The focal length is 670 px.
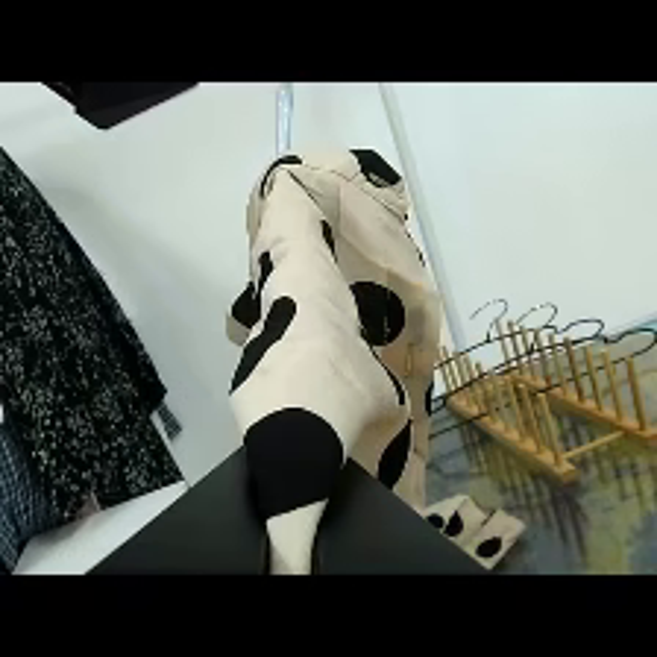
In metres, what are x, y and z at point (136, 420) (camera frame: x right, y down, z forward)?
(-0.293, 0.113, 1.326)

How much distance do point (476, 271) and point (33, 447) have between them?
827mm

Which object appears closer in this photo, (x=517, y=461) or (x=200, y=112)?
(x=517, y=461)

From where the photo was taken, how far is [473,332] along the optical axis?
49.61 inches

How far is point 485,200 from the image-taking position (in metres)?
1.198

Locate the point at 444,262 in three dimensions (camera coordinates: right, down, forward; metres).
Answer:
(0.291, -0.186, 1.230)

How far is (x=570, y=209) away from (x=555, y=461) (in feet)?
1.992

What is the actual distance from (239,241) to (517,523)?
83.5cm

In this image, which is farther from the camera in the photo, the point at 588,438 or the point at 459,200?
the point at 459,200

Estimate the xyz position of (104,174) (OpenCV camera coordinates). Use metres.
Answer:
(-0.344, -0.360, 1.278)

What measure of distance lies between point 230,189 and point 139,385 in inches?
18.14

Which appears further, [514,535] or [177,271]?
[177,271]

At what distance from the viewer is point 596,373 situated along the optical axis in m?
0.980

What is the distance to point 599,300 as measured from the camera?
4.051 feet

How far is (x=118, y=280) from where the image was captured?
4.484ft

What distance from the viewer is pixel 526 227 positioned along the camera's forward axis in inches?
47.53

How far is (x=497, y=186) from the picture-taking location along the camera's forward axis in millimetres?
1191

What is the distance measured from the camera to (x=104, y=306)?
1407 millimetres

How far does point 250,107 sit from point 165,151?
0.178 meters

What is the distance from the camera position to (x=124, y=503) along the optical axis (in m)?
1.204

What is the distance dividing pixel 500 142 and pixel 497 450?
0.598 meters
